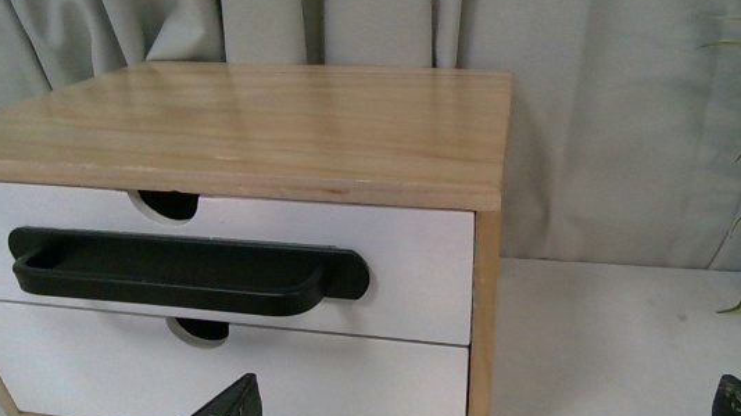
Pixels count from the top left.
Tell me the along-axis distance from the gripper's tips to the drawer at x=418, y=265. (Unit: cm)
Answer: 16cm.
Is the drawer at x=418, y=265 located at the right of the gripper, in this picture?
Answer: No.
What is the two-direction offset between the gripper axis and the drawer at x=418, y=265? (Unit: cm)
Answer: Left 1cm, then down 7cm.
